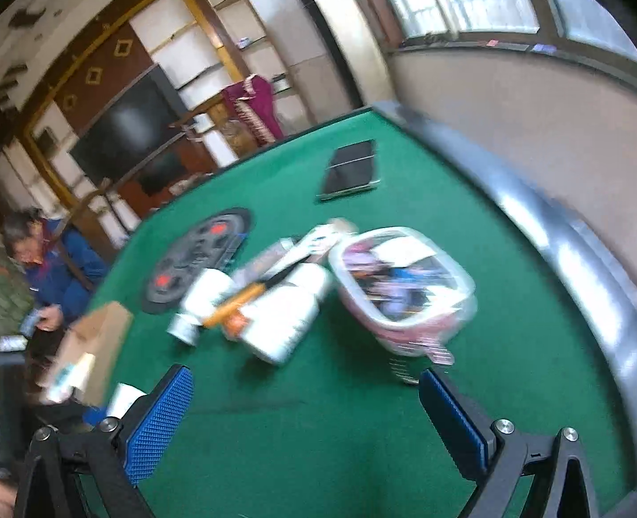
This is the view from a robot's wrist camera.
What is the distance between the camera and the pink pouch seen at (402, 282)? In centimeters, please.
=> 16.3 centimeters
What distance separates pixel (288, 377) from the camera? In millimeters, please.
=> 182 millimeters
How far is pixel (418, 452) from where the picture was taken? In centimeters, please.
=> 11.3 centimeters
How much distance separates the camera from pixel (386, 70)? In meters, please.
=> 1.572 meters
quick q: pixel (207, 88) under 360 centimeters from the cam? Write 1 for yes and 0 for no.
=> 1
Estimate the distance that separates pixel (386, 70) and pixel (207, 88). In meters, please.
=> 1.409 meters
